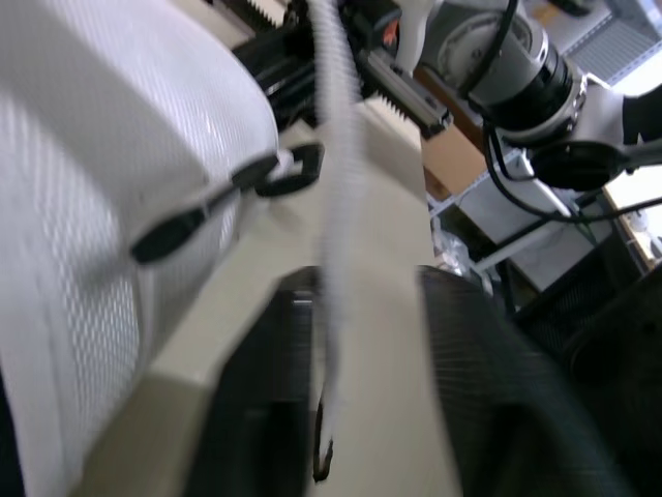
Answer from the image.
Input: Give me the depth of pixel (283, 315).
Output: 75mm
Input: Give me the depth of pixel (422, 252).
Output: 267mm
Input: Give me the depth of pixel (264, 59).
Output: 152mm
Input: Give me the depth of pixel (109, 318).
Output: 64mm
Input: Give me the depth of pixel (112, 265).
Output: 64mm
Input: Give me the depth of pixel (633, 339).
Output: 211mm
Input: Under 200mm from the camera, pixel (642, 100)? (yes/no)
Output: no
